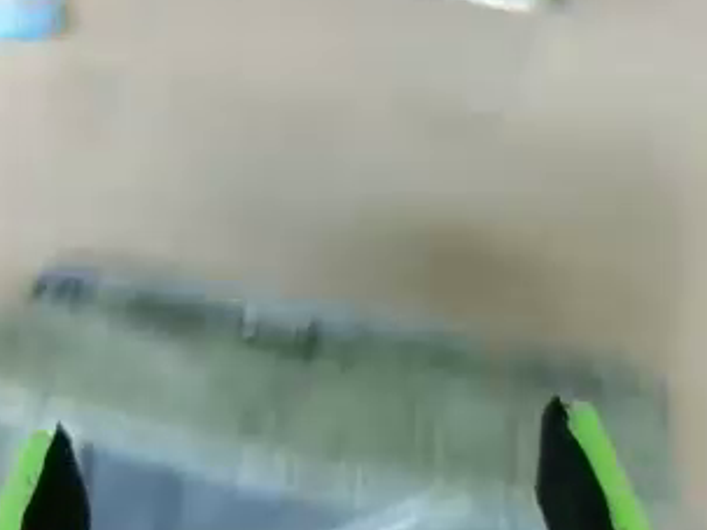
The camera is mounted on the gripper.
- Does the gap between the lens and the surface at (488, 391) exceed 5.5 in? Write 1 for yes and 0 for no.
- 1
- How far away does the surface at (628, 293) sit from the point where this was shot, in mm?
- 319 mm
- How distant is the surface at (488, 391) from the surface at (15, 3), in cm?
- 23.5 cm
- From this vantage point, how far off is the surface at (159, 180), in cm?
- 35.0 cm
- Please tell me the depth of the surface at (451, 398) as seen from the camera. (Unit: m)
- 0.295 m
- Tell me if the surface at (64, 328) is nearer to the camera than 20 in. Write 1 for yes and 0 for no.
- 1
